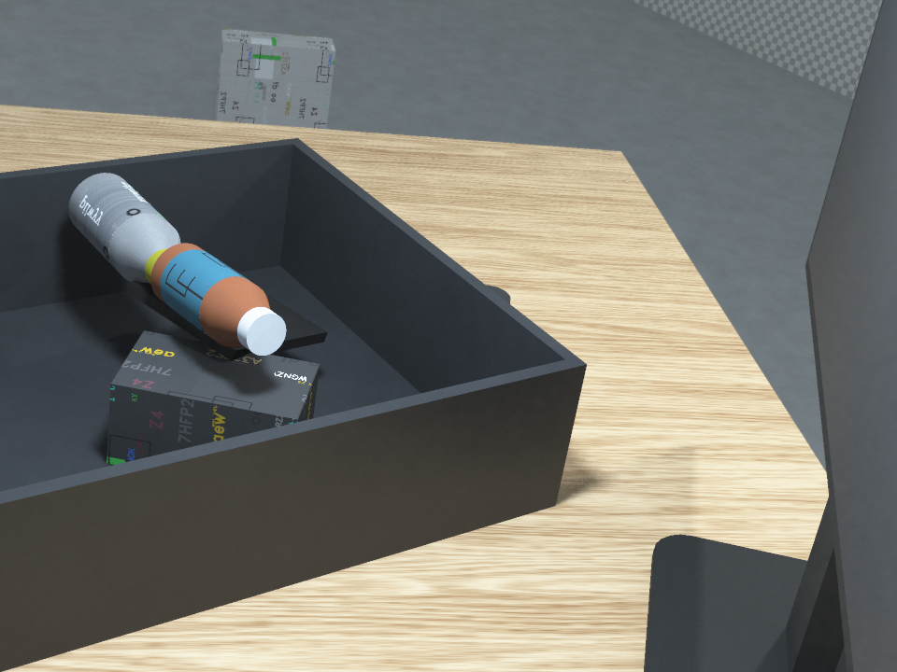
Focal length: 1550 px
Q1. How far is the point at (95, 524) from me, looking through this camera in cm? Just the number.
A1. 88.2

Q2. Is it the point at (150, 582) or the point at (580, 137) that's farther from the camera?
A2. point at (580, 137)

Q3. How far off is the box at (200, 397) from the bottle at (217, 300) in cm? Just the number.
A3. 6.7

Q4. Give the depth of the box at (200, 397) relative to the camera. Report lengths in cm. Just the number.
A4. 105.0

Q5. Is the point at (677, 161) nearer the camera than the bottle at (217, 300) is?
A5. No

Q6. Tell me the distance between the camera and the point at (113, 457). Report lengths in cm. Just the number.
A6. 107.8

Q7. Length of the straight line joining the point at (150, 582) and the point at (677, 161) in cm? Just the number.
A7. 331.3

